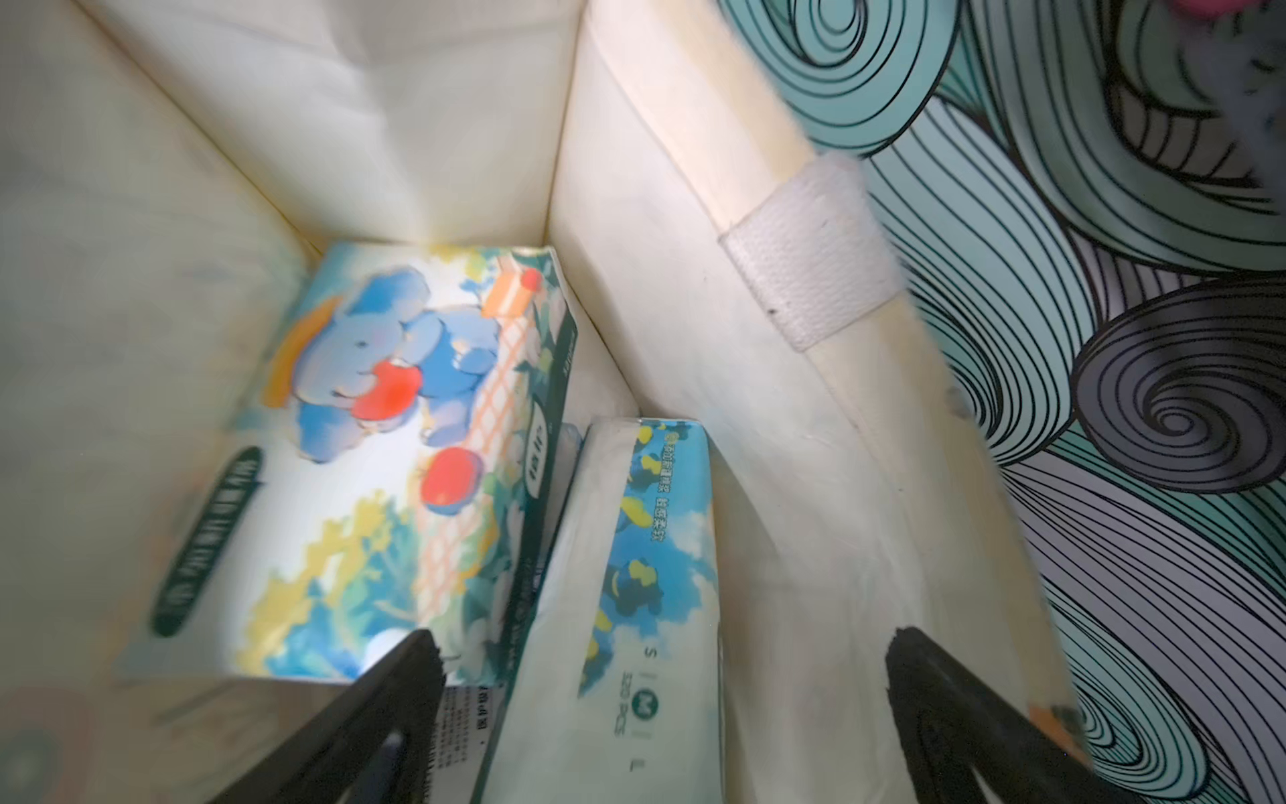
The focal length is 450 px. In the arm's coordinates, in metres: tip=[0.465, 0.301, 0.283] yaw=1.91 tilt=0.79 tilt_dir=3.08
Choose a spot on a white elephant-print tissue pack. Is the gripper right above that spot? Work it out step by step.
White elephant-print tissue pack: pixel (648, 591)
Where the gripper would land: (618, 625)
Offset right in the picture ≈ 0.010 m
Offset up in the picture ≈ 0.007 m
Picture right, in the arm's axes = (cos(yaw), sin(yaw)) = (cos(1.91), sin(1.91)) = (-0.333, 0.943)
Picture up, in the arm's axes = (-sin(yaw), cos(yaw)) = (-0.943, -0.333)
Move = offset right × picture right + offset up × picture up = 0.010 × (-0.333, 0.943) + 0.007 × (-0.943, -0.333) = (-0.010, 0.007) m
Goal = tip + move = (0.465, 0.301) + (-0.010, 0.007) = (0.455, 0.308) m
Length of the move = √((-0.010)² + 0.007²) = 0.012 m
Lined up (within 0.02 m)? 0.012 < 0.02, so yes
